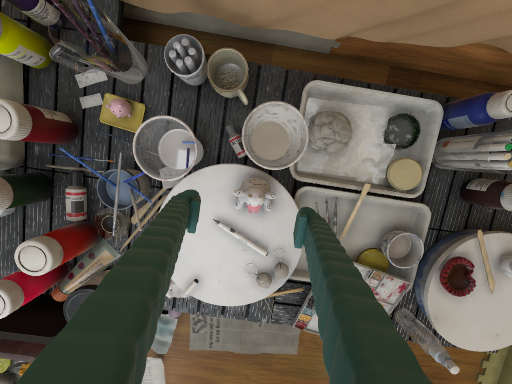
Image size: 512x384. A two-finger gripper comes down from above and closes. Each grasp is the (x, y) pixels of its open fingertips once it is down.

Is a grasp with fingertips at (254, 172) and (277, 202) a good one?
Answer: No

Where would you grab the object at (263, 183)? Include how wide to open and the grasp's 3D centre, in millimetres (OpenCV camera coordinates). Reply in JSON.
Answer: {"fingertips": [[229, 195], [280, 190]], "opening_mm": 90, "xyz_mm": [-2, 2, 417]}

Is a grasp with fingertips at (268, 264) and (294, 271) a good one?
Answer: Yes

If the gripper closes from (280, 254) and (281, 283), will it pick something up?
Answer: Yes

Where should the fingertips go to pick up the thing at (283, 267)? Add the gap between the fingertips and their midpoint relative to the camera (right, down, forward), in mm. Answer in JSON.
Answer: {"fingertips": [[269, 264], [291, 275]], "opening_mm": 52, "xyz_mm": [49, 156, 478]}

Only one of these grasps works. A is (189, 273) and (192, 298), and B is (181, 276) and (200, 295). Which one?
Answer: B

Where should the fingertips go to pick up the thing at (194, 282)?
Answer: [[185, 279], [198, 290]]

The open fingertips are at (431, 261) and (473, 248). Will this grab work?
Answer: No

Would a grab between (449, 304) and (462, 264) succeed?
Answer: No

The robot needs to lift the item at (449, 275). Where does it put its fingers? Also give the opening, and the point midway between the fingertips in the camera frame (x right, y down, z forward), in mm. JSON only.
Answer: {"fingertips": [[442, 292], [468, 255]], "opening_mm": 90, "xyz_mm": [408, 168, 488]}

